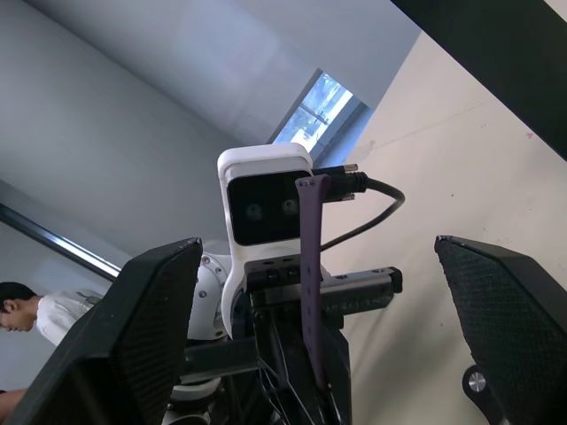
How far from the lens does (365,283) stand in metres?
0.173

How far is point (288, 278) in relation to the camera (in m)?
0.167

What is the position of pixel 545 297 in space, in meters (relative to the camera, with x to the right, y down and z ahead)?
(0.049, 0.016, 0.064)

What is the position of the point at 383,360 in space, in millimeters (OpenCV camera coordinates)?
(77, 114, 268)

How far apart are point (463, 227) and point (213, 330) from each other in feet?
0.696

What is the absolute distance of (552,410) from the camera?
6.2 centimetres

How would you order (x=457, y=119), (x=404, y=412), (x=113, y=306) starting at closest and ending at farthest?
(x=113, y=306) < (x=404, y=412) < (x=457, y=119)

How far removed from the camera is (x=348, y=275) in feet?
0.595

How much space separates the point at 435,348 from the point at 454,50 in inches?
7.22

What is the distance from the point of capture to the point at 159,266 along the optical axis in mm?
73

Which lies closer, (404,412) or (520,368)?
(520,368)

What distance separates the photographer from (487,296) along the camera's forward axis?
78 mm

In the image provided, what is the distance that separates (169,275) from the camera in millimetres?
76

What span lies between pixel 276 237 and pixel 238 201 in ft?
0.097

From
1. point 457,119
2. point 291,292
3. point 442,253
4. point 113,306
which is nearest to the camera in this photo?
point 113,306

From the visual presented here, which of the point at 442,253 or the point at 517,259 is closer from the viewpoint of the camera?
the point at 517,259

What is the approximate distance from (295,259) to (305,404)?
8.3cm

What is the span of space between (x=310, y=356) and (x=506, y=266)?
0.072m

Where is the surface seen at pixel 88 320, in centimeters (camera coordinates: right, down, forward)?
(-3.4, 1.9, 6.1)

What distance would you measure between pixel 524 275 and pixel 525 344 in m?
0.013

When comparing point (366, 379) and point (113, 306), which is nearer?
point (113, 306)

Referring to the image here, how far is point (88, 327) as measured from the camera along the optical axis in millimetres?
59

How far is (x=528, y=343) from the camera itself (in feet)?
0.212
